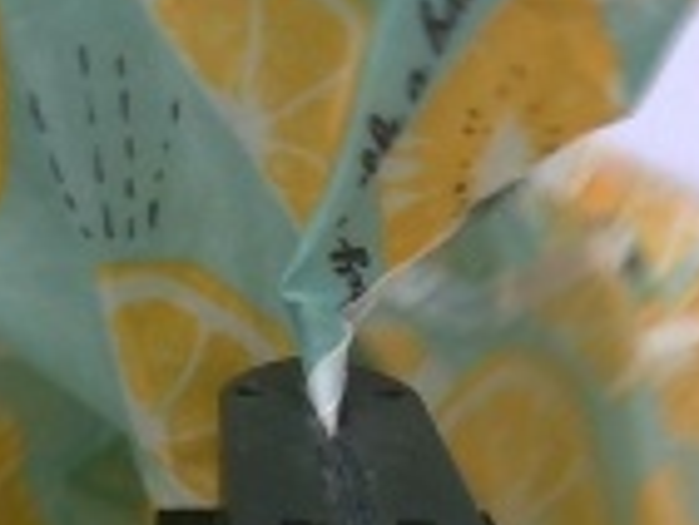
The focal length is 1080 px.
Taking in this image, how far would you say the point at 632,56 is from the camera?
108 mm

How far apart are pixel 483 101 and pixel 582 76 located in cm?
1.0

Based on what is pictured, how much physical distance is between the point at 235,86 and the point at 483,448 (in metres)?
0.053

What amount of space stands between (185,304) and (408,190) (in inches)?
1.20

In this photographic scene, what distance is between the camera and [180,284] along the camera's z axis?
0.399ft

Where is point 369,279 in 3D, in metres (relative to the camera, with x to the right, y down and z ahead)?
(0.002, 0.002, 0.109)

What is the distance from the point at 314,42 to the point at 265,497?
42mm

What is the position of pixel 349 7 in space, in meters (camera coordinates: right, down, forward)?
(0.000, -0.022, 0.099)

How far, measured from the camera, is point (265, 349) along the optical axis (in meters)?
0.121

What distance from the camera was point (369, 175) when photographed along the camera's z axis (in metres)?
0.105

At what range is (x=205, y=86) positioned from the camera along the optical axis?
0.356 ft

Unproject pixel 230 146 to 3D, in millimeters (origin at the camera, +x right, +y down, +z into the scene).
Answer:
(-12, -12, 110)

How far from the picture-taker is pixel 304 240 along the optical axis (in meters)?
0.108

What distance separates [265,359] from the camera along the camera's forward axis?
4.80 inches

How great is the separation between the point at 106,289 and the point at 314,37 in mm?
41

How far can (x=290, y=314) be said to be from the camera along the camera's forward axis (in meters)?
0.113

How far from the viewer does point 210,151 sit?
11.2cm
